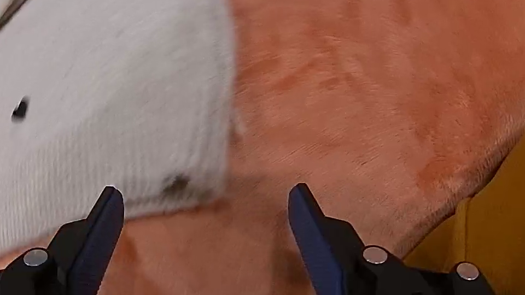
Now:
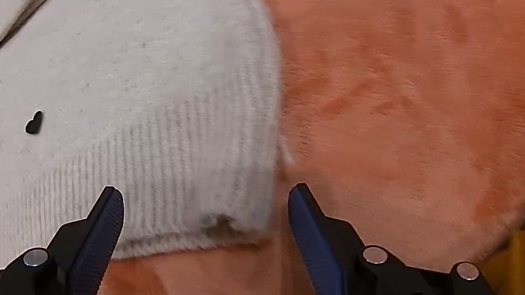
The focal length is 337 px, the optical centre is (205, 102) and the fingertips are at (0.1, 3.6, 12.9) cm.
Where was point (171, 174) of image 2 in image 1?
[139, 146]
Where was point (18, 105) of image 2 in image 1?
[5, 94]
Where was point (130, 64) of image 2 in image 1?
[107, 52]
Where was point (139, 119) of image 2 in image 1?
[113, 100]
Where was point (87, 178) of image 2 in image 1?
[67, 155]
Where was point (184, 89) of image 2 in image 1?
[152, 71]
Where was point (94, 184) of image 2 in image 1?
[74, 160]
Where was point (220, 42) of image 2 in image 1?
[184, 29]
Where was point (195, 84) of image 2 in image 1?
[162, 67]
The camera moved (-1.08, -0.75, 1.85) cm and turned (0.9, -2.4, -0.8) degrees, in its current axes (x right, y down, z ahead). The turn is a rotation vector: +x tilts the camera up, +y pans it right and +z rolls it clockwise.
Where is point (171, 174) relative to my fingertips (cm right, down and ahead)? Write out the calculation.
Same point in image 1: (139, 146)
Lens distortion: small
Without the rotation = (139, 146) rotated by (-0.9, 2.4, 0.8) degrees = (153, 150)
Disparity in y = 150 − 174 = -24 px
Pixels from centre = 150 − 102 = 48 px
Depth = (focal length × move down − pixels from centre × move ahead) ÷ disparity = (337 × (-0.75) − 48 × 1.85) ÷ (-24) = (-252.75 − 88.8) ÷ (-24) = -341.55 ÷ (-24) = 14.2 cm
Right of the camera = (x − centre x) × depth ÷ focal length = (171 − 205) × 14.2 ÷ 337 = -1.4 cm
Down from the camera = (y − centre y) × depth ÷ focal length = (174 − 102) × 14.2 ÷ 337 = 3.0 cm
Offset = (right, down, depth) − fingertips = (-1.4, 3.0, 14.2) − (0.1, 3.6, 12.9) = (-1.5, -0.6, 1.3) cm
Would the fingertips close on that exact spot? maybe
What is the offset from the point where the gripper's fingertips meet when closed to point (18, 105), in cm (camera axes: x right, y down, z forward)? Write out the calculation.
Same point in image 1: (5, 94)
Lens distortion: too large to triangulate
Depth by eye ≈ 25.8 cm
Right of the camera ≈ -16.0 cm
Down from the camera ≈ 0.2 cm
Offset = (right, down, depth) − fingertips = (-16.0, 0.2, 25.8) − (0.1, 3.6, 12.9) = (-16.1, -3.4, 12.9) cm
Would the fingertips close on that exact spot? no
